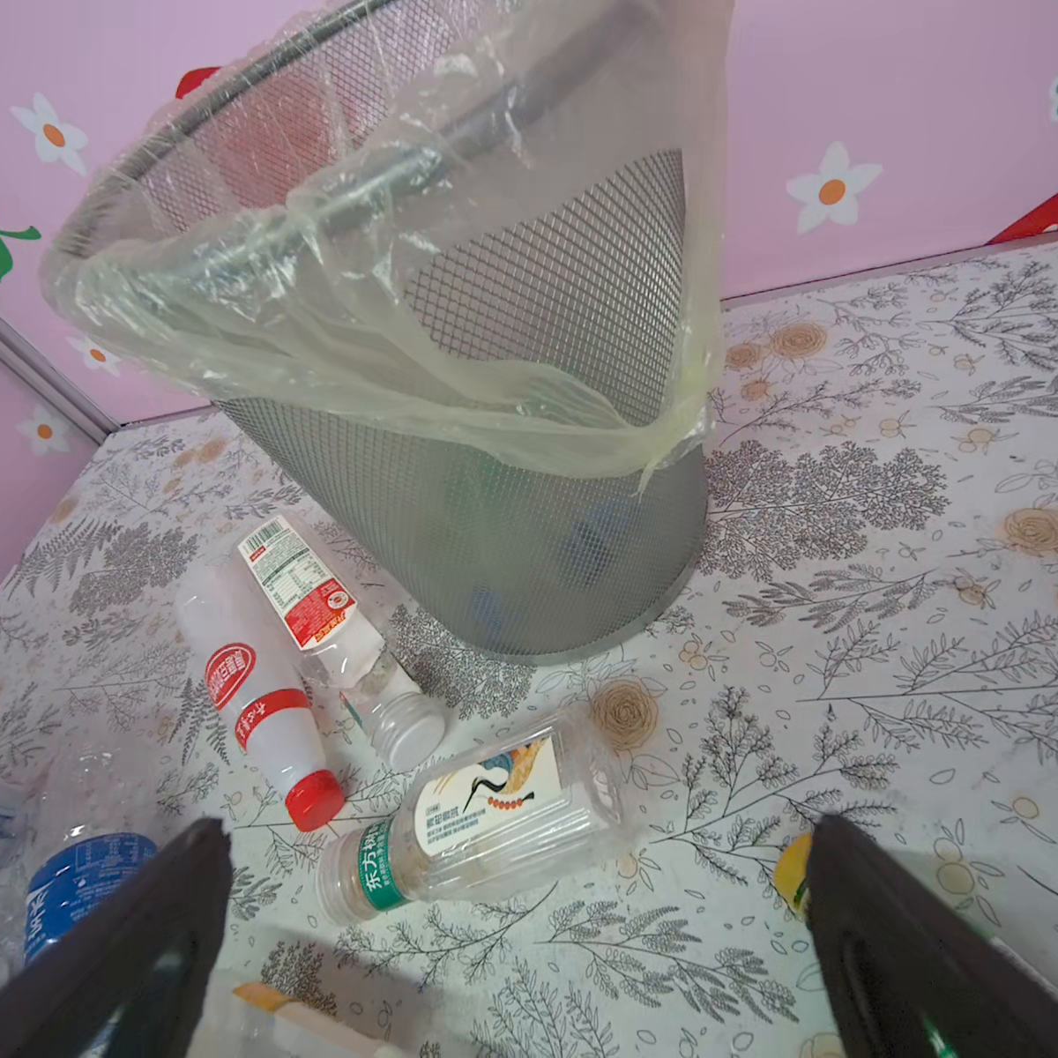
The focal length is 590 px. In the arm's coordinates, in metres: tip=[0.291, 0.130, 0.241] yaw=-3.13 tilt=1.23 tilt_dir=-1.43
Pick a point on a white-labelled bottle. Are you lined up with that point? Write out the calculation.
White-labelled bottle: at (256, 689)
Going straight down, the gripper lands at: (696, 1003)
Gap right in the picture: about -0.241 m
Gap up in the picture: about 0.158 m
Picture right, in the arm's axes = (cos(yaw), sin(yaw)) = (cos(-3.13), sin(-3.13)) = (-1.000, -0.012)
Picture up, in the arm's axes = (-sin(yaw), cos(yaw)) = (0.012, -1.000)
Move = gap right * picture right + gap up * picture up = -0.241 * (-1.000, -0.012) + 0.158 * (0.012, -1.000) = (0.243, -0.155) m
Goal = tip + move = (0.291, 0.130) + (0.243, -0.155) = (0.534, -0.025) m
Length of the move = sqrt(0.243^2 + (-0.155)^2) = 0.288 m
Lined up (within 0.02 m)? 0.288 >= 0.02, so no
